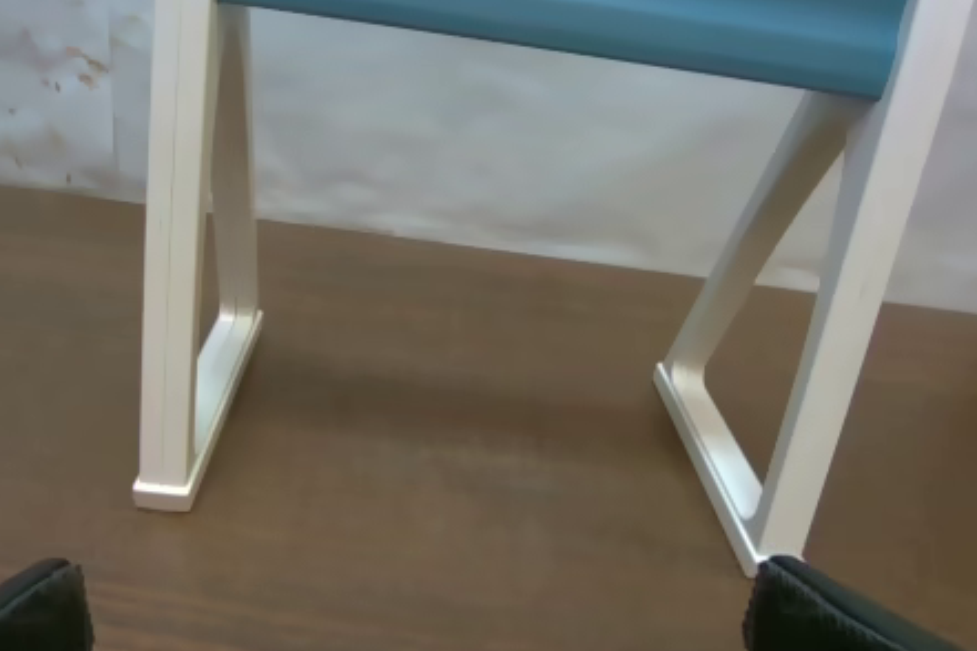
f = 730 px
Query: how far do I still have to push forward to be even with the blue cloth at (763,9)
A. 432 mm
B. 234 mm
C. 126 mm
Result: B. 234 mm
Query: Does the robot need to move its hand up or down, as its camera sees things, to point at the blue cloth?
A. down
B. up
Result: B. up
Query: Could you tell me how far to the left or right the blue cloth is from the fingers?
A. 126 mm left
B. 126 mm right
Result: B. 126 mm right
